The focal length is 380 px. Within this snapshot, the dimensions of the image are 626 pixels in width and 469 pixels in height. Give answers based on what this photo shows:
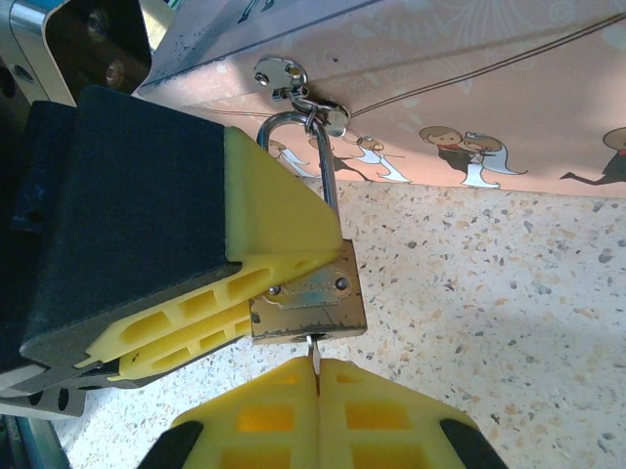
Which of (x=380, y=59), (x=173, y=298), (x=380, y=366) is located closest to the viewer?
(x=173, y=298)

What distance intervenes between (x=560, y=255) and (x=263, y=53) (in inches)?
4.33

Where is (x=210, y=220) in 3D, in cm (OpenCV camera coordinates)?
(-2.1, -0.4, 7.6)

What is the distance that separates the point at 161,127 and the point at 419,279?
0.10 metres

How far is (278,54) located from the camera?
11.2 cm

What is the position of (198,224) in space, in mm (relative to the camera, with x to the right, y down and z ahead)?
(-23, -3, 75)

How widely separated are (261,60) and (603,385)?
0.431 feet

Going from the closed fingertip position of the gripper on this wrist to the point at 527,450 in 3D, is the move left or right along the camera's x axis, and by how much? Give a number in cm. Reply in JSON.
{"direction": "right", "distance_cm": 5.6}

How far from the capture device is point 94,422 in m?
0.26

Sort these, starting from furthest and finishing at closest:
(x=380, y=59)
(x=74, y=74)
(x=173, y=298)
(x=74, y=74), (x=380, y=59), (x=173, y=298)

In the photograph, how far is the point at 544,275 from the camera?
0.12 m

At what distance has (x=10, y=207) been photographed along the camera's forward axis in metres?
0.08

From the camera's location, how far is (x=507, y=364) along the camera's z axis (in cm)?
11.4

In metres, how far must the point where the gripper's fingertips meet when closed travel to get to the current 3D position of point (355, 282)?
0.03

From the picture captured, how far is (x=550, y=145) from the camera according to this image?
0.10 m

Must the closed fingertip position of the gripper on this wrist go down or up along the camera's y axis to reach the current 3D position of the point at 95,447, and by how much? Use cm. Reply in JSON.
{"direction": "down", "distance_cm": 9.9}

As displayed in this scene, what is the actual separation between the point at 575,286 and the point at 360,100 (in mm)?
84

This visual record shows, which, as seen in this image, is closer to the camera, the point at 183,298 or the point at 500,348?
the point at 183,298

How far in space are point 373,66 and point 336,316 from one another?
6.5 cm

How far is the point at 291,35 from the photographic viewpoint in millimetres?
103

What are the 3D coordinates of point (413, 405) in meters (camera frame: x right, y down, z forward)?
(0.017, 0.030, 0.067)

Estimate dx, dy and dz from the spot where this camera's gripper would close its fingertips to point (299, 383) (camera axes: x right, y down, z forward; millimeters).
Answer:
(-4, -6, -16)

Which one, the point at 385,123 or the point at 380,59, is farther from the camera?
the point at 385,123

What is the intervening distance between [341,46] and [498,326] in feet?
0.31

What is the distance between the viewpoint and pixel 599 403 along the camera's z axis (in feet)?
0.32

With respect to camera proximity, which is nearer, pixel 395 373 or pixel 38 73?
pixel 38 73

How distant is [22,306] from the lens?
0.07 m
